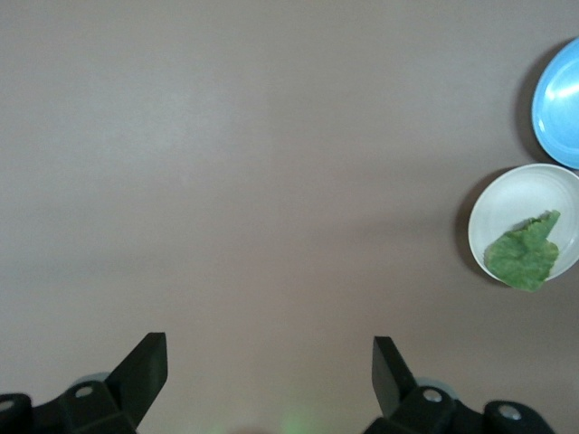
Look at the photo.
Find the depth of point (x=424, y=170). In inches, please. about 22.0 in
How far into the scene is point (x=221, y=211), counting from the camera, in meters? about 0.577 m
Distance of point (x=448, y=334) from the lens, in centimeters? about 62.1 cm
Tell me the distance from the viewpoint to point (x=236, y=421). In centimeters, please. about 66.5 cm
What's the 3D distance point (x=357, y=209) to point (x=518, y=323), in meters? about 0.358 m
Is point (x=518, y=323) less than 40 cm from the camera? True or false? false
